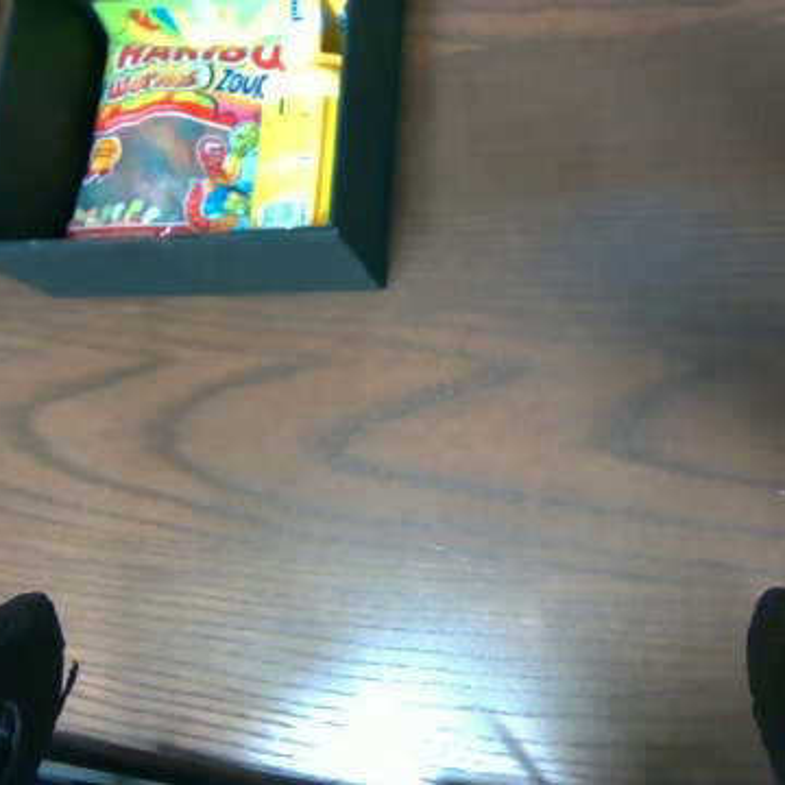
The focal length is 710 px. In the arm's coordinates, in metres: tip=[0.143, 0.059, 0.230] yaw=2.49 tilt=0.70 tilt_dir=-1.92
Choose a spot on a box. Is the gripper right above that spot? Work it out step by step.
Box: at (317, 258)
Where the gripper would land: (524, 585)
Gap right in the picture: about -0.090 m
Gap up in the picture: about 0.150 m
Picture right, in the arm's axes = (cos(yaw), sin(yaw)) = (cos(2.49), sin(2.49)) = (-0.795, 0.606)
Picture up, in the arm's axes = (-sin(yaw), cos(yaw)) = (-0.606, -0.795)
Move = gap right * picture right + gap up * picture up = -0.090 * (-0.795, 0.606) + 0.150 * (-0.606, -0.795) = (-0.019, -0.174) m
Goal = tip + move = (0.143, 0.059) + (-0.019, -0.174) = (0.124, -0.115) m
Length of the move = sqrt((-0.019)^2 + (-0.174)^2) = 0.175 m
Lined up (within 0.02 m)? 0.175 >= 0.02, so no
